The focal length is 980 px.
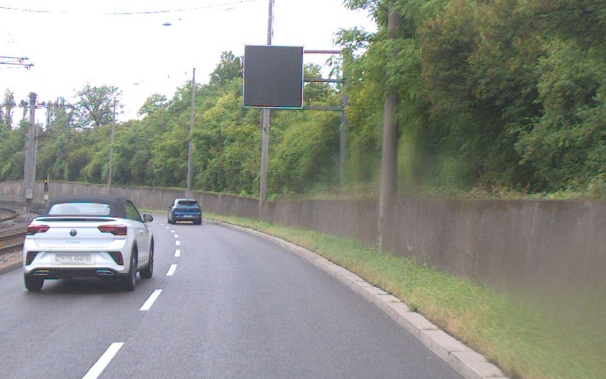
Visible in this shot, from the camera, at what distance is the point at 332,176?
4195cm

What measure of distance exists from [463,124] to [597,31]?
866 centimetres

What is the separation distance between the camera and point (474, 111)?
678 inches

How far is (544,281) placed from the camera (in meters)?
11.5

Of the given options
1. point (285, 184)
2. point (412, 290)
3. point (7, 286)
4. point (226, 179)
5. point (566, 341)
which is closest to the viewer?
point (566, 341)

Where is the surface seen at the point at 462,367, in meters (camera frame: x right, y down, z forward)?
(1.46, 1.54, 8.89)

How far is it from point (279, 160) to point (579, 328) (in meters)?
42.7

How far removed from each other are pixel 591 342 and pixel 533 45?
8.26 meters

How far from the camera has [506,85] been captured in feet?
51.3

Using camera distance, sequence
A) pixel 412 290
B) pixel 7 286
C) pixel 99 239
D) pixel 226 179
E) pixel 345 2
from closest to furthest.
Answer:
pixel 412 290 → pixel 99 239 → pixel 7 286 → pixel 345 2 → pixel 226 179

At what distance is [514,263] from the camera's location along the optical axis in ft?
42.0

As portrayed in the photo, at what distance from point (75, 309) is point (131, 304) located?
1.13 metres

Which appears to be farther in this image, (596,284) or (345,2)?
(345,2)

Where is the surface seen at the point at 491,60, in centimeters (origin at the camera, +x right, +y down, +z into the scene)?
(303, -197, 1571)

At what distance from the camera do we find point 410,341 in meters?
10.8

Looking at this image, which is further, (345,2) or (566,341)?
(345,2)

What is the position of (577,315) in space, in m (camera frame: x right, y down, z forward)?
(2.76, 1.20, 9.83)

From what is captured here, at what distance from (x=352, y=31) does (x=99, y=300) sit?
12.4 meters

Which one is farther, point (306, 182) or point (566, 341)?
point (306, 182)

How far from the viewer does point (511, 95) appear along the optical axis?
15.8 meters

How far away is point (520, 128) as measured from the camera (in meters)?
14.6

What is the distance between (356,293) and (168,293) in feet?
9.91

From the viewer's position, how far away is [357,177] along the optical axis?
34.7 meters
